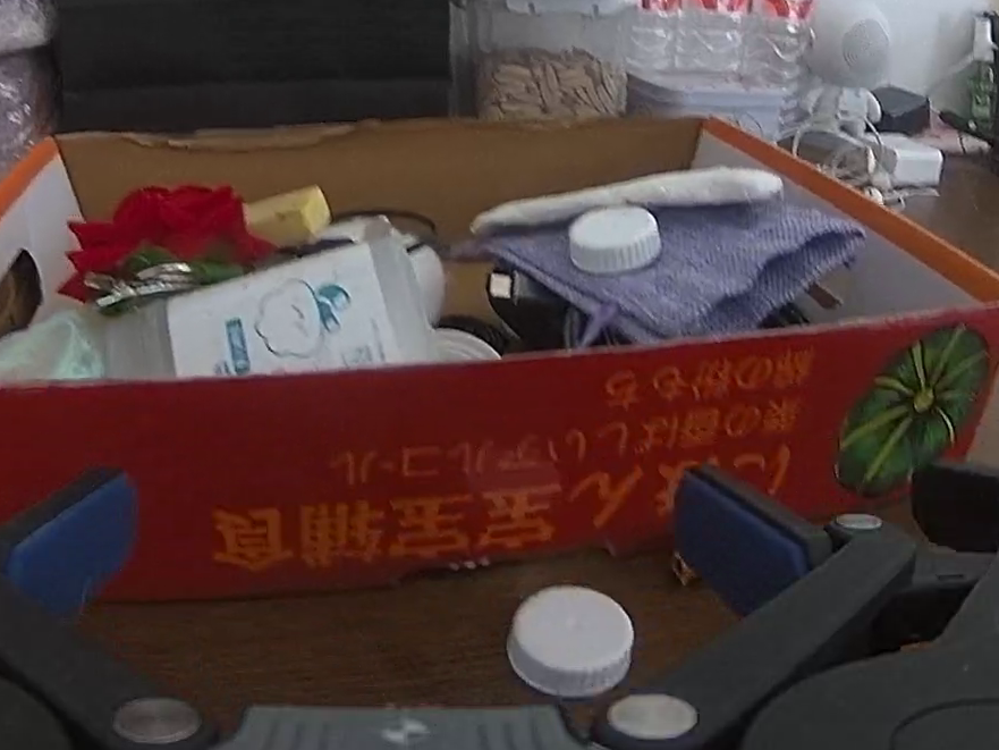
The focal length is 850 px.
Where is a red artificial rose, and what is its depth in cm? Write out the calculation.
Location: (181, 220)
Edge pixels: (69, 254), (243, 216)
Span in the image = √((243 - 69)² + (254 - 216)²) = 178 px
True span ≈ 5.0 cm
Distance = focal length · true span / span in the image = 850 · 5.0 / 178 = 23.9 cm
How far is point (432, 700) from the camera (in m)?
0.177
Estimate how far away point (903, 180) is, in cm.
55.1
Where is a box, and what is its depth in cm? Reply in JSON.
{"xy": [332, 477], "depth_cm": 18.9}
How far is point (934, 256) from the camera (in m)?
0.249
